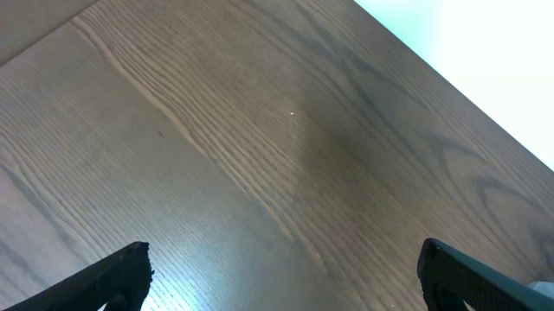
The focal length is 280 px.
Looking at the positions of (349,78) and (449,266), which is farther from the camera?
(349,78)

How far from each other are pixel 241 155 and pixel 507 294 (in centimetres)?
34.5

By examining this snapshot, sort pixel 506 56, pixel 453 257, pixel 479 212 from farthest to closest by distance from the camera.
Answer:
pixel 479 212 → pixel 506 56 → pixel 453 257

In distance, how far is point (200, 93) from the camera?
0.403 metres

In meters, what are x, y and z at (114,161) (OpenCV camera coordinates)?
(-0.217, 0.007, 0.369)

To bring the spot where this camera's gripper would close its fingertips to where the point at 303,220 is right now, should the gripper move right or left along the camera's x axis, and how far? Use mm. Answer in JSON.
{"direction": "right", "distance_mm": 34}

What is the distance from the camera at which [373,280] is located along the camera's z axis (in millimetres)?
368

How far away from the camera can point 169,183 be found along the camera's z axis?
37.0 cm

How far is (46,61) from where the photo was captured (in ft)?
1.284

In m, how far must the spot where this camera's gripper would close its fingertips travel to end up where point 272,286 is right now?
0.291

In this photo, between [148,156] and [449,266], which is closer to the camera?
[449,266]

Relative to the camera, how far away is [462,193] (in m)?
0.408

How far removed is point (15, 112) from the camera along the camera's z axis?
1.217 feet

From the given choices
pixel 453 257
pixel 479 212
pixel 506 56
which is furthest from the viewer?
pixel 479 212

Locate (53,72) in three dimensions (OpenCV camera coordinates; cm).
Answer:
(-31.6, -11.7, 38.9)

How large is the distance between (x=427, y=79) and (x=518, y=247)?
0.919 ft

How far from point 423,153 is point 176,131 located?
1.180 ft

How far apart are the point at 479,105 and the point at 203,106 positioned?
42.3cm

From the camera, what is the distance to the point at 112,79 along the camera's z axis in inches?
15.54

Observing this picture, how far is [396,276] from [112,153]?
1.356ft

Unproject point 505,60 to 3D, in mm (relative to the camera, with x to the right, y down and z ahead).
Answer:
(288, -122, 354)

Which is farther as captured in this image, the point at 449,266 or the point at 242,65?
the point at 242,65

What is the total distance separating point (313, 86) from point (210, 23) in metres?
0.187

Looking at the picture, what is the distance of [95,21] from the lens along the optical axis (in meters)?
0.413

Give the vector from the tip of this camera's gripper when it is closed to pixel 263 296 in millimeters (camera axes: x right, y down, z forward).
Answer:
(-18, 143, 255)

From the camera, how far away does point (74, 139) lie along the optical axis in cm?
37.1

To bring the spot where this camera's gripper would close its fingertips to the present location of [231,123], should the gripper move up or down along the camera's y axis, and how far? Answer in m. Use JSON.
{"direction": "up", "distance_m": 0.079}
